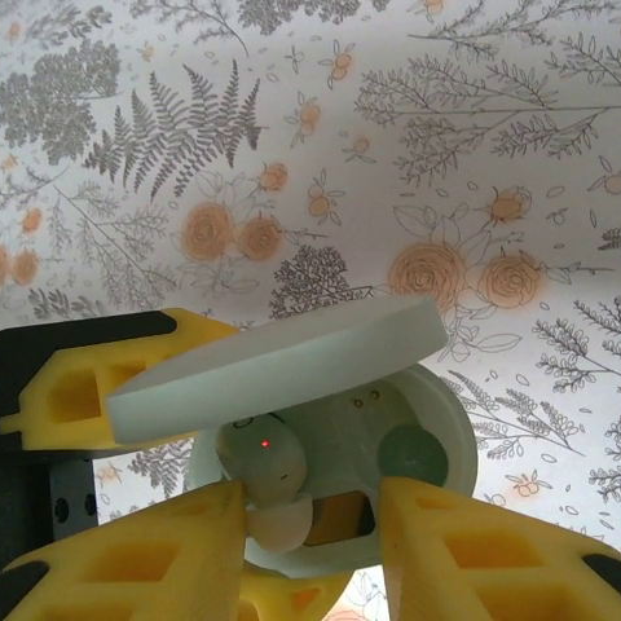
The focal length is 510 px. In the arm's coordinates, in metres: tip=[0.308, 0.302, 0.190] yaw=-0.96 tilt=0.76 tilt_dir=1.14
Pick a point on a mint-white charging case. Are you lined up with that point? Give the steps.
Mint-white charging case: at (337, 369)
Where the gripper would land if it went straight down: (316, 500)
Error right in the picture ≈ 0.016 m
Error up in the picture ≈ 0.022 m
Picture right, in the arm's axes = (cos(yaw), sin(yaw)) = (cos(-0.96), sin(-0.96)) = (0.574, -0.819)
Picture up, in the arm's axes = (-sin(yaw), cos(yaw)) = (0.819, 0.574)
Move = error right × picture right + error up × picture up = 0.016 × (0.574, -0.819) + 0.022 × (0.819, 0.574) = (0.027, 0.000) m
Target = tip + move = (0.308, 0.302) + (0.027, 0.000) = (0.335, 0.302) m
Length of the move = √(0.027² + 0.000²) = 0.027 m
Lined up (within 0.02 m)? 0.027 ≥ 0.02, so no
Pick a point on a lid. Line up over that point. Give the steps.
Lid: at (271, 368)
Where the gripper would land if it went straight down: (316, 500)
Error right in the picture ≈ 0.008 m, ignoring height (the point only appears left of the landing spot because of the viewpoint)
Error up in the picture ≈ 0.021 m
Picture right, in the arm's axes = (cos(yaw), sin(yaw)) = (cos(-0.96), sin(-0.96)) = (0.574, -0.819)
Picture up, in the arm's axes = (-sin(yaw), cos(yaw)) = (0.819, 0.574)
Move = error right × picture right + error up × picture up = 0.008 × (0.574, -0.819) + 0.021 × (0.819, 0.574) = (0.022, 0.006) m
Target = tip + move = (0.308, 0.302) + (0.022, 0.006) = (0.330, 0.308) m
Length of the move = √(0.022² + 0.006²) = 0.023 m
Lined up before moving (within 0.02 m)? 0.023 ≥ 0.02, so no
